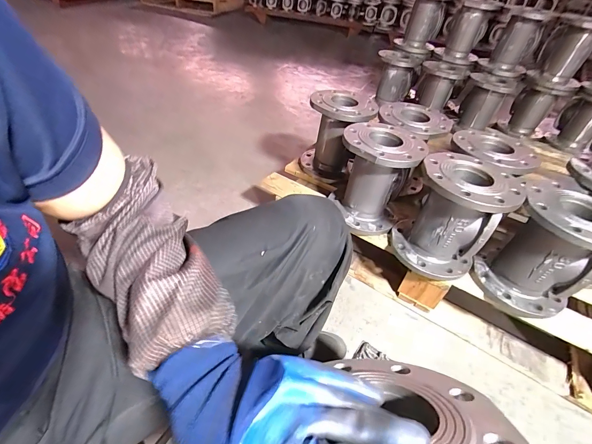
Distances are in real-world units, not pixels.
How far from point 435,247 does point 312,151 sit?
51.8 cm

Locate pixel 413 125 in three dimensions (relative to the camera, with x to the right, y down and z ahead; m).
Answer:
(0.306, -0.250, 0.791)

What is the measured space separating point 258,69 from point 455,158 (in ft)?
6.03

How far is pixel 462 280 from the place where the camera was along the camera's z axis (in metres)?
0.69

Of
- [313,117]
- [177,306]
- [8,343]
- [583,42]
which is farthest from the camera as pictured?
[313,117]

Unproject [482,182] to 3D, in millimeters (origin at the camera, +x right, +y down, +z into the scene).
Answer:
(376, -80, 615)

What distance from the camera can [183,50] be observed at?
2.30m

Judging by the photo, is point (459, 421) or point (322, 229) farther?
point (322, 229)

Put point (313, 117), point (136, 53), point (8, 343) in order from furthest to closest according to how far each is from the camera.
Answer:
point (136, 53) → point (313, 117) → point (8, 343)

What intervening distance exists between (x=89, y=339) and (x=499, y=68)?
1579 millimetres

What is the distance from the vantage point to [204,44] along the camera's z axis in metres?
2.35

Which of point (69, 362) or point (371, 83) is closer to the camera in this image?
point (69, 362)

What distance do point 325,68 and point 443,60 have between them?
1.10m

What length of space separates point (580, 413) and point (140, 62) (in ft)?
8.44

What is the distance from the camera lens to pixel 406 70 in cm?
128.8

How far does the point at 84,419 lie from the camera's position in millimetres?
278

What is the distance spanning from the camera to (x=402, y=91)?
1.45 meters

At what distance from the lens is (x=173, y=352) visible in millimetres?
223

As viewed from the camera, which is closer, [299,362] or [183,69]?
[299,362]

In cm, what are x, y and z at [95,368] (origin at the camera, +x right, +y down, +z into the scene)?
(-20.0, 14.6, 28.7)

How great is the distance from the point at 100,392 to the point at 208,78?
198.9cm

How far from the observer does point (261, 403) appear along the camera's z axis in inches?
7.90

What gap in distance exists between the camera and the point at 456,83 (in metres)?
1.29
